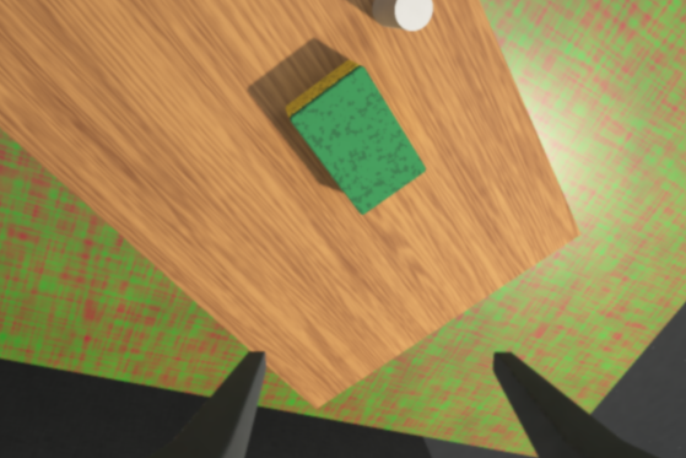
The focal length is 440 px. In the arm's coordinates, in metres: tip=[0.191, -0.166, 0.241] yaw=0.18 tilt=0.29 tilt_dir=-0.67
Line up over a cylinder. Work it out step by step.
Cylinder: at (403, 9)
Spot straight below the gripper: (284, 115)
Error right in the picture ~ 0.071 m
Error up in the picture ~ 0.073 m
Picture right, in the arm's axes = (cos(yaw), sin(yaw)) = (cos(0.18), sin(0.18)) = (0.984, 0.179)
Picture up, in the arm's axes = (-sin(yaw), cos(yaw)) = (-0.179, 0.984)
Move = error right * picture right + error up * picture up = 0.071 * (0.984, 0.179) + 0.073 * (-0.179, 0.984) = (0.057, 0.085) m
Target = tip + move = (0.191, -0.166) + (0.057, 0.085) = (0.248, -0.081) m
Length of the move = sqrt(0.057**2 + 0.085**2) = 0.102 m
Already lined up (within 0.02 m)? 0.102 >= 0.02, so no
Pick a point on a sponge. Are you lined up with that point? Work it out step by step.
Sponge: at (356, 136)
Spot straight below the gripper: (284, 115)
Error right in the picture ~ 0.047 m
Error up in the picture ~ -0.009 m
Picture right, in the arm's axes = (cos(yaw), sin(yaw)) = (cos(0.18), sin(0.18)) = (0.984, 0.179)
Picture up, in the arm's axes = (-sin(yaw), cos(yaw)) = (-0.179, 0.984)
Move = error right * picture right + error up * picture up = 0.047 * (0.984, 0.179) + (-0.009) * (-0.179, 0.984) = (0.048, 0.000) m
Target = tip + move = (0.191, -0.166) + (0.048, 0.000) = (0.239, -0.166) m
Length of the move = sqrt(0.048**2 + 0.000**2) = 0.048 m
Lined up (within 0.02 m)? 0.048 >= 0.02, so no
